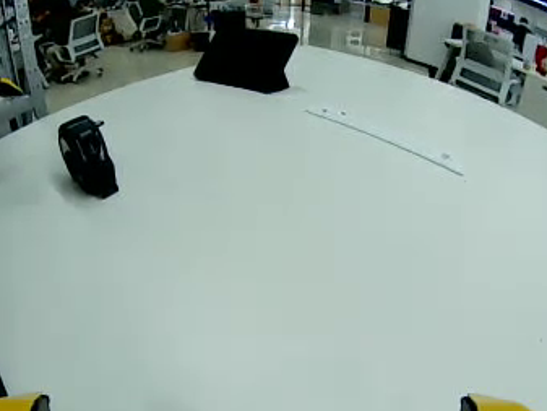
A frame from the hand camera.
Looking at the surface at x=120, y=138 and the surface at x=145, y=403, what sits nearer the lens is the surface at x=145, y=403.
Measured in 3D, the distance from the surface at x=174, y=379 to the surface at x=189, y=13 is 498.0 cm.
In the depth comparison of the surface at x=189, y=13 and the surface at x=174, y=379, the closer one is the surface at x=174, y=379.
